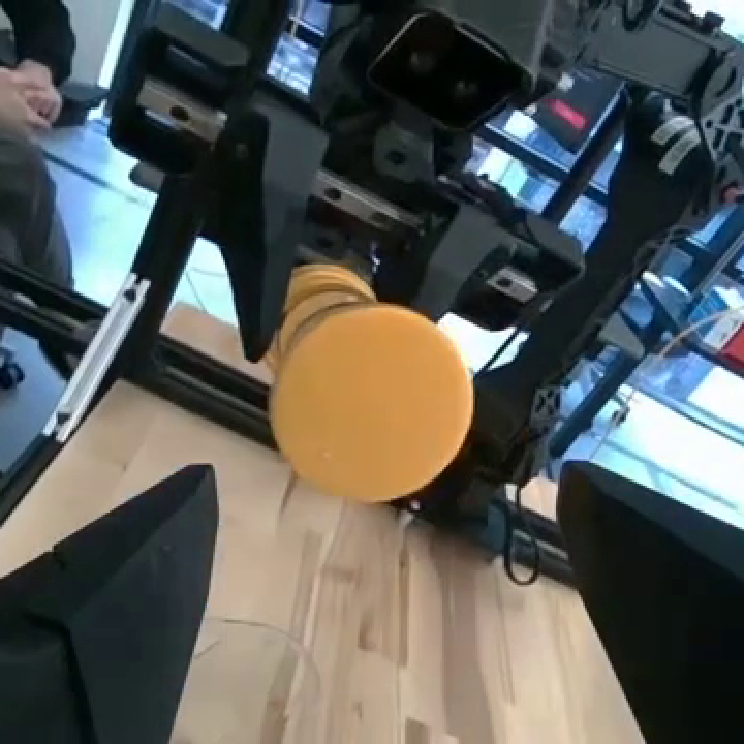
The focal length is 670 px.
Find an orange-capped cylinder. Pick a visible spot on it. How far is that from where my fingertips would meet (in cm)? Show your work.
Where the fingertips would meet: at (401, 488), depth ≈ 10.9 cm
Orange-capped cylinder: at (373, 379), depth ≈ 13.8 cm
Forward = object depth − fingertip depth = 13.8 − 10.9 = 2.9 cm
Right of the fingertips ≈ -0.3 cm
Down from the fingertips ≈ -1.7 cm
Straight-line distance = √(forward² + right² + down²) = √(2.9² + (-0.3)² + (-1.7)²) = 3.4 cm
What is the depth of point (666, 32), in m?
0.39
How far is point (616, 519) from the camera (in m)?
0.09
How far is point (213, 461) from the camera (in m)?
0.61
